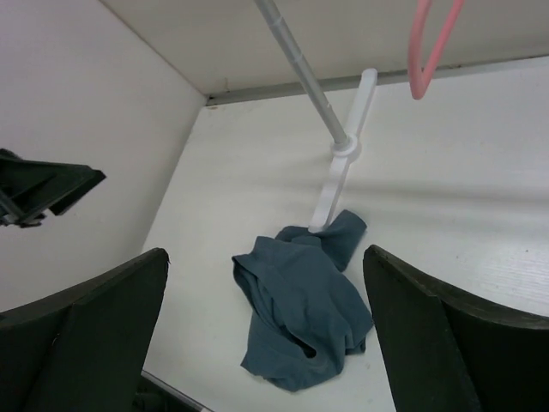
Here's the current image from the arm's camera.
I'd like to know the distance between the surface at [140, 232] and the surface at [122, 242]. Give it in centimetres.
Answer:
Around 5.7 cm, point to point.
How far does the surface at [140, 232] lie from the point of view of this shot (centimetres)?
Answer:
Its depth is about 94.3 cm.
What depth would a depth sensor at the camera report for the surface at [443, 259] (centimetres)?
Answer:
Depth: 51.5 cm.
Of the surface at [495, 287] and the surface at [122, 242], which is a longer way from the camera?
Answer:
The surface at [122, 242] is further.
